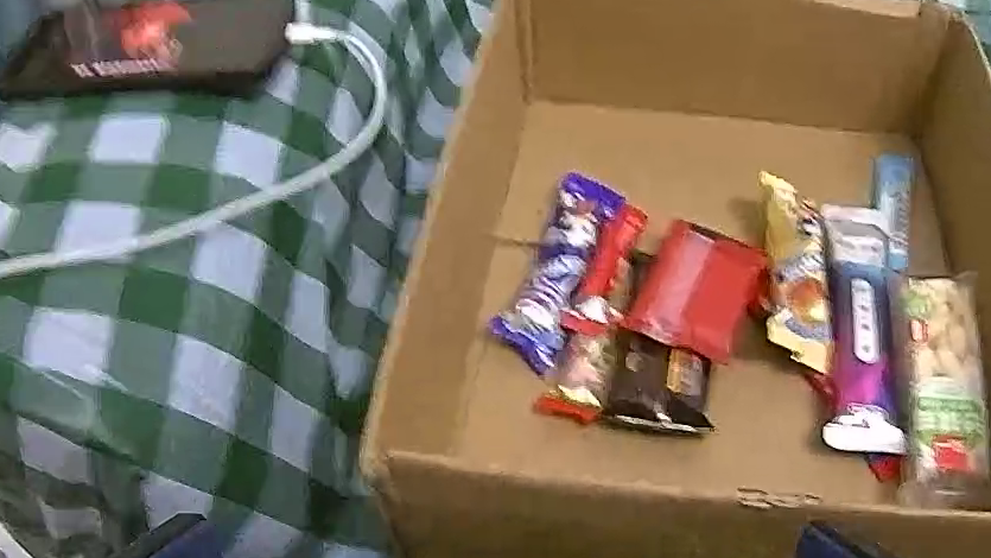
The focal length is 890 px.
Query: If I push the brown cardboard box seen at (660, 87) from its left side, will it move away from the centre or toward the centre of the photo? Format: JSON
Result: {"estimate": "away from the centre"}
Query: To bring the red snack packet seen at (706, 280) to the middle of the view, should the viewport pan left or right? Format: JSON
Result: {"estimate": "right"}
